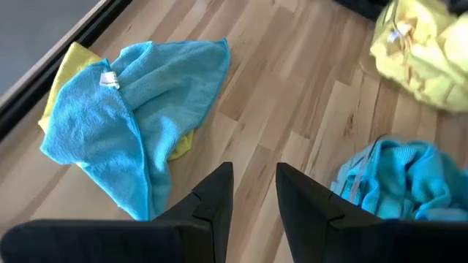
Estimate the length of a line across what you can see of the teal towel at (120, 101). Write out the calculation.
Actual size ~ 16.9 cm
Opposite edges: (72, 79), (187, 132)
Size in pixels = sqrt((187 - 72)**2 + (132 - 79)**2) = 127 px
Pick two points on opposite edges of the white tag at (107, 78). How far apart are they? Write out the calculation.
Actual size ~ 2.5 cm
Opposite edges: (100, 77), (118, 81)
Size in pixels = sqrt((118 - 100)**2 + (81 - 77)**2) = 18 px
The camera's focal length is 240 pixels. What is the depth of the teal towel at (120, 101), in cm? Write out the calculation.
Depth = focal length * actual size / size in pixels = 240 * 16.9 / 127 = 31.9 cm
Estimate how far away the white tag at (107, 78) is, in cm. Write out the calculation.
Depth = focal length * actual size / size in pixels = 240 * 2.5 / 18 = 33.3 cm
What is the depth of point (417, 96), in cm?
46.3
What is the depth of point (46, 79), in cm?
33.9
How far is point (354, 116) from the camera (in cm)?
43.5
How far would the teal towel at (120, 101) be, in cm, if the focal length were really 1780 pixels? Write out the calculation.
Depth = focal length * actual size / size in pixels = 1780 * 16.9 / 127 = 236.9 cm
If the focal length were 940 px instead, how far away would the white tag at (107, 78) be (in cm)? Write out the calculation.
Depth = focal length * actual size / size in pixels = 940 * 2.5 / 18 = 130.6 cm
